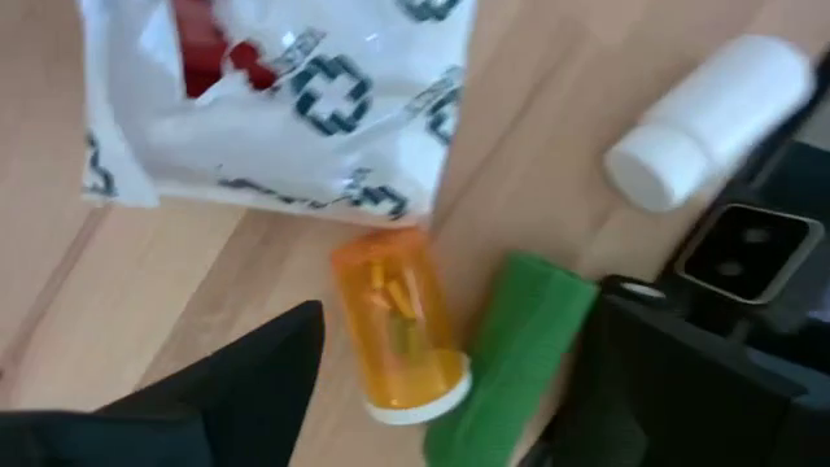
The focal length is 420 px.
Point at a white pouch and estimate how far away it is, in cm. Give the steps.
Pixel: (280, 105)
Edge pixels: (84, 112), (458, 112)
Apparent size = 458 - 84 = 374 px
Real size ≈ 11.7 cm
Distance from the camera = focal length × real size / apparent size = 420 × 11.7 / 374 = 13.1 cm
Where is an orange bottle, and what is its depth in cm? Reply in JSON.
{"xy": [397, 328], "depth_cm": 15.9}
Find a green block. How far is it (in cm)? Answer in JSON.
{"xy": [511, 357], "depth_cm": 17.5}
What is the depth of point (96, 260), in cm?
16.4
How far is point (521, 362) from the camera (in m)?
0.176
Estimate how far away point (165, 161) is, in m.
0.126
